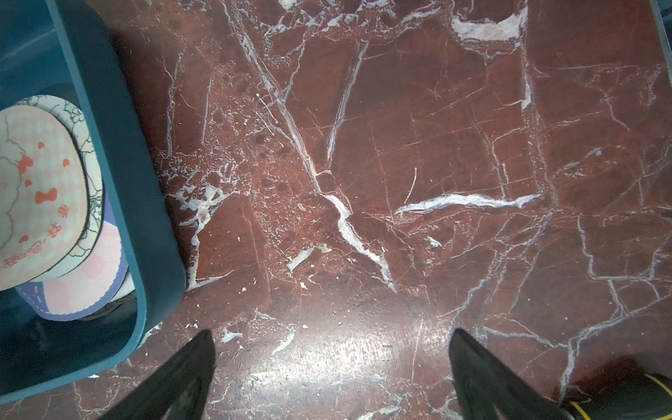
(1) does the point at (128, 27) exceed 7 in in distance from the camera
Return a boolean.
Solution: true
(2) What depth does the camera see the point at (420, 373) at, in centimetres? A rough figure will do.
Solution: 23
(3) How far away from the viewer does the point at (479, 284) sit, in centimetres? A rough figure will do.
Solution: 23
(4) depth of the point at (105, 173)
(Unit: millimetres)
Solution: 188
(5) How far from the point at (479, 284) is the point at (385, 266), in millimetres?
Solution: 89
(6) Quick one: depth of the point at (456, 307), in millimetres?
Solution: 229
